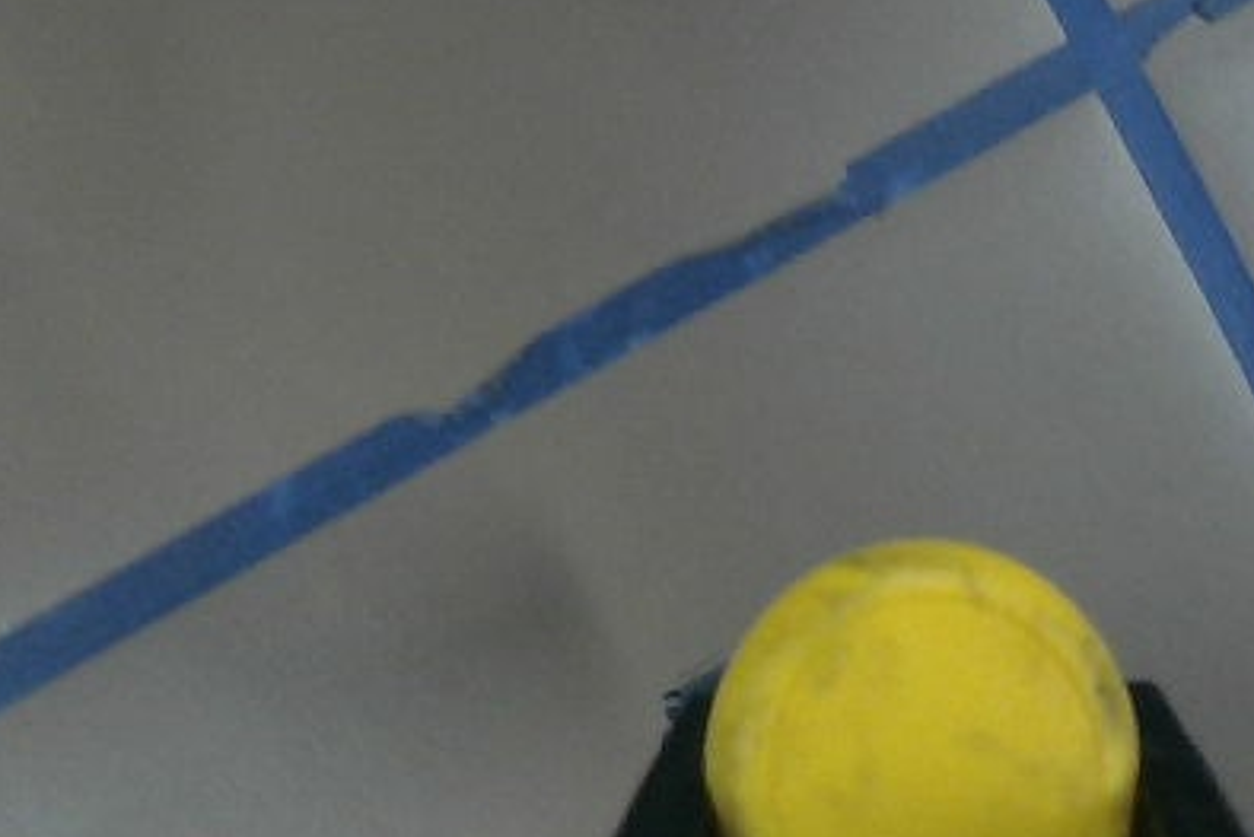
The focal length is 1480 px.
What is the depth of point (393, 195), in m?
0.238
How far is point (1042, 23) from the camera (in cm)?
26.0
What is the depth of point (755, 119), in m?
0.250
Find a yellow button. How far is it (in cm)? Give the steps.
Location: (918, 752)
Edge pixels: (708, 773), (1134, 773)
Apparent size = 1134 − 708 = 426 px
Physical size ≈ 3.8 cm
Distance from the camera = focal length × physical size ÷ apparent size = 1480 × 3.8 ÷ 426 = 13.2 cm
